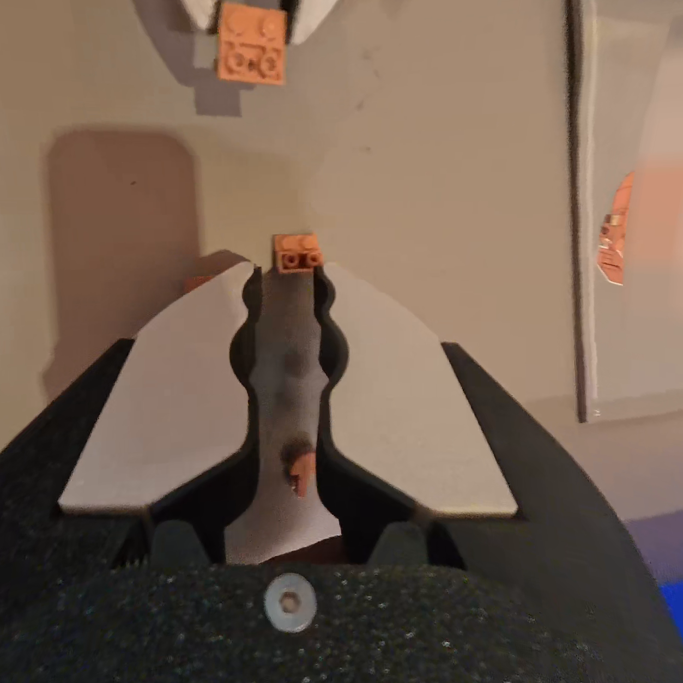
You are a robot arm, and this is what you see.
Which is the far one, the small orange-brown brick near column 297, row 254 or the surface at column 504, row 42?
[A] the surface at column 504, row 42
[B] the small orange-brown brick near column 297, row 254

[A] the surface at column 504, row 42

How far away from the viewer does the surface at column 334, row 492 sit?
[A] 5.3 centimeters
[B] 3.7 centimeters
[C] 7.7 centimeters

[C] 7.7 centimeters

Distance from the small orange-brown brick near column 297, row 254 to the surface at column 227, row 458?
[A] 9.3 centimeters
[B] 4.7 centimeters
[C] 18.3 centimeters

[A] 9.3 centimeters

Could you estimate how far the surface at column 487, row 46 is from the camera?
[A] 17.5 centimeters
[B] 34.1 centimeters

[A] 17.5 centimeters

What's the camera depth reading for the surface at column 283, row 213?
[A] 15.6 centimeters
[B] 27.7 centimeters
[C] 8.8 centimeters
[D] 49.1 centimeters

[A] 15.6 centimeters

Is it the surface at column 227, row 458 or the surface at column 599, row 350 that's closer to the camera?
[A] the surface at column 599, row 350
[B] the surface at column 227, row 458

[B] the surface at column 227, row 458

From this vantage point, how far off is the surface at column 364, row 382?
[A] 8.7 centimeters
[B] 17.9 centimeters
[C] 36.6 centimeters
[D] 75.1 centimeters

[A] 8.7 centimeters

